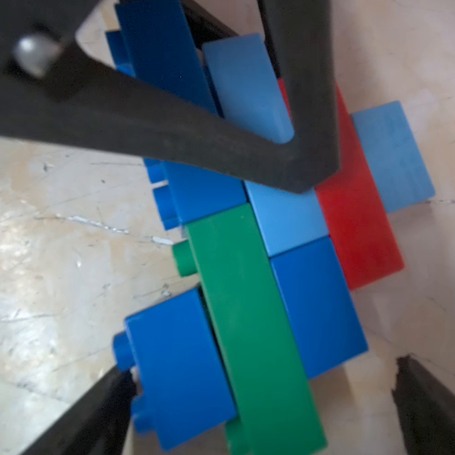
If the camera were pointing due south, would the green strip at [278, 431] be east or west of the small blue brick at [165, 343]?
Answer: west
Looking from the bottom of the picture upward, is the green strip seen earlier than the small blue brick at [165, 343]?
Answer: yes
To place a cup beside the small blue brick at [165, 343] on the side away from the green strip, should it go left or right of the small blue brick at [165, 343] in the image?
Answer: left
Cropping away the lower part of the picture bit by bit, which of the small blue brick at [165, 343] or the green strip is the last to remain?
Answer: the small blue brick
